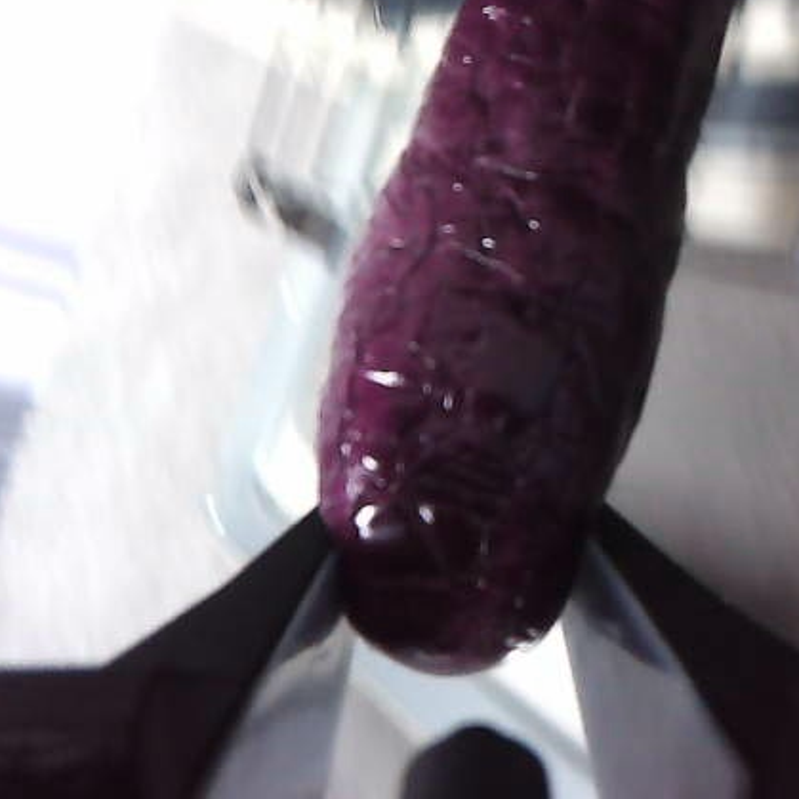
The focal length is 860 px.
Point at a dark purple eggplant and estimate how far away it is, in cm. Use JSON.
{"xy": [512, 269], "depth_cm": 10.3}
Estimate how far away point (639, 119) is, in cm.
10.9
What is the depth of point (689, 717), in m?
0.080
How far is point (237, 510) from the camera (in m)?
0.374
